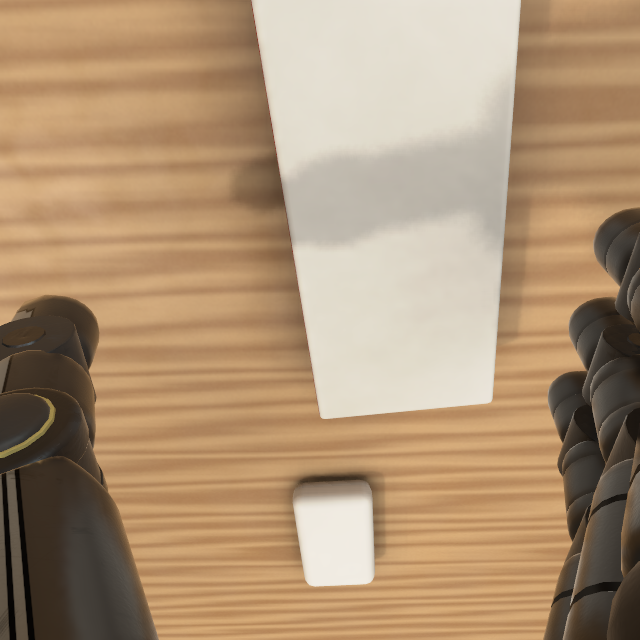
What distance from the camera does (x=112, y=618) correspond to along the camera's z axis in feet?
0.216

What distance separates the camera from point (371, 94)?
0.168 meters

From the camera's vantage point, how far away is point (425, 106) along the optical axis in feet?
0.558

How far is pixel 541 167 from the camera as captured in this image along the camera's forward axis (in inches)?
8.83

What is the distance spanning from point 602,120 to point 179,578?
43.1 cm

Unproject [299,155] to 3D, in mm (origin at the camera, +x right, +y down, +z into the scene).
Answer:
(-8, -63, 178)

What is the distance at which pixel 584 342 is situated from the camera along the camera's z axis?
0.145m

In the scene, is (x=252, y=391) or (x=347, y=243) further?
(x=252, y=391)

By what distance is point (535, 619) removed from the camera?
0.419 m

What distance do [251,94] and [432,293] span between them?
120 mm

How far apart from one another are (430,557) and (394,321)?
25.4 cm

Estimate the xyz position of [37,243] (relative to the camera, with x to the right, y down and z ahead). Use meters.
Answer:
(-0.148, -0.040, 0.243)

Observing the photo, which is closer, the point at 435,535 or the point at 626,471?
the point at 626,471

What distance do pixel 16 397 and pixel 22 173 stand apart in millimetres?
174

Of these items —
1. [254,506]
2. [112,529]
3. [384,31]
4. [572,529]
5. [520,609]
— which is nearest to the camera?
[112,529]

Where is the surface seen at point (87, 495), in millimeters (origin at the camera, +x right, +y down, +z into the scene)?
(-42, 32, 85)

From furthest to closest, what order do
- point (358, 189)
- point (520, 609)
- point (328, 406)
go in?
point (520, 609), point (328, 406), point (358, 189)

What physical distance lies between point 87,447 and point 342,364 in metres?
0.139

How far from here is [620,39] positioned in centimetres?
19.8

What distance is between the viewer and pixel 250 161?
0.223 m

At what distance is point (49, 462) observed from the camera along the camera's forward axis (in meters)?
0.088

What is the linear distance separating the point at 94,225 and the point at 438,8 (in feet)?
0.605

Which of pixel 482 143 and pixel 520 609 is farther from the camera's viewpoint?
pixel 520 609
